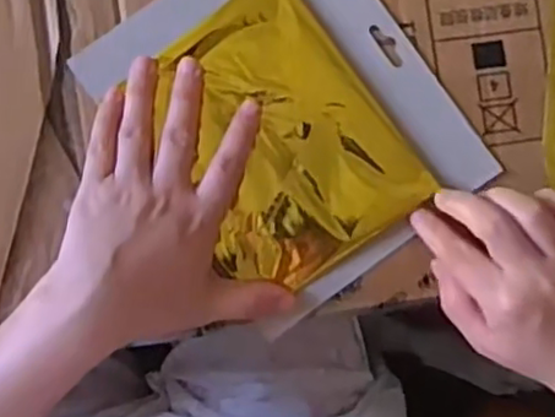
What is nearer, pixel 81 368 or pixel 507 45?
pixel 81 368

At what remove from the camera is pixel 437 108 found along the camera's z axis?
1.489 feet

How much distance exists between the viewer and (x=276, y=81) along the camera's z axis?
1.459 ft

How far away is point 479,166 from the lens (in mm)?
453

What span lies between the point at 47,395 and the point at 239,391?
21.2 cm

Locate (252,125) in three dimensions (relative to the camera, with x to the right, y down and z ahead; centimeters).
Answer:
(-1.4, -4.6, 44.0)

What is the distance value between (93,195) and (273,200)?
9.9cm

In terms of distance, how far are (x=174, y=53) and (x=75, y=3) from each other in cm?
6.3

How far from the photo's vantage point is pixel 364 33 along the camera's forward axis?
45.2 centimetres

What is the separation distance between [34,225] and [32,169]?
1.21 inches

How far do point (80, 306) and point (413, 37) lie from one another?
0.238 m

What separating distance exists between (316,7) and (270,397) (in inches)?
11.19

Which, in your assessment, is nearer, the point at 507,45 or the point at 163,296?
the point at 163,296

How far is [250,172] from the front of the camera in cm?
44.8

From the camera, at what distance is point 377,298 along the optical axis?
453mm

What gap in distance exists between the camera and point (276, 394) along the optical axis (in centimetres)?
57.9

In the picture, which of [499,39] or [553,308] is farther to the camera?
[499,39]

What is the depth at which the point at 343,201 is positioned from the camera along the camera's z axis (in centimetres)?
44.8

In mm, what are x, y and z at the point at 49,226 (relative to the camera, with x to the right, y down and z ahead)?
(-127, 10, 440)

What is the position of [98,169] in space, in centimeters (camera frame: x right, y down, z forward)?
(-9.7, -2.1, 42.8)

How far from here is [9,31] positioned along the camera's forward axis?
43.9cm
